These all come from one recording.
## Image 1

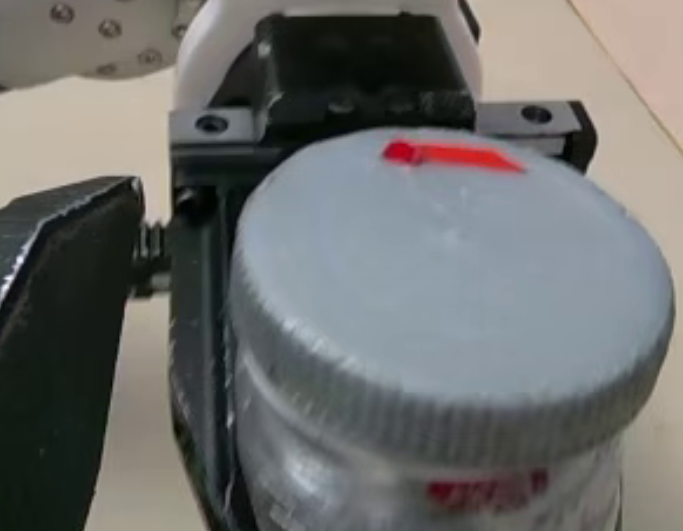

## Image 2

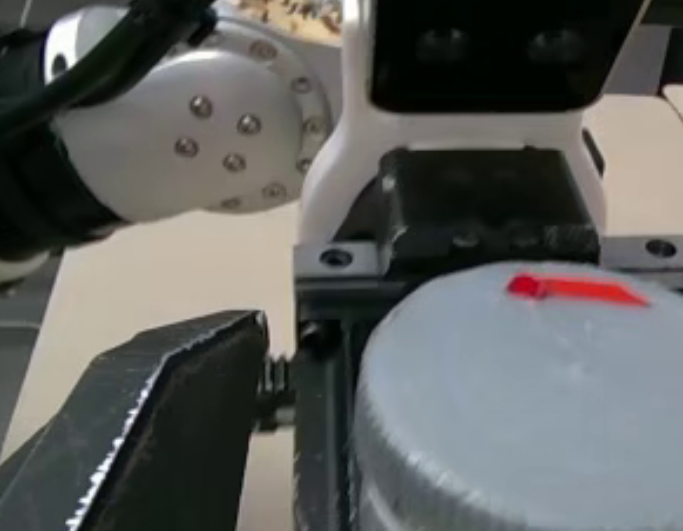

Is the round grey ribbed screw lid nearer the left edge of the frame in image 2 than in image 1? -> No.
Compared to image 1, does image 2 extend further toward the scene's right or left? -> Left.
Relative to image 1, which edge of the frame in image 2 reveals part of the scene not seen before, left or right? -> Left.
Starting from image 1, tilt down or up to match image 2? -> Up.
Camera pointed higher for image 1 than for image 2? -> No.
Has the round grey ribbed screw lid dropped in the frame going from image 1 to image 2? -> Yes.
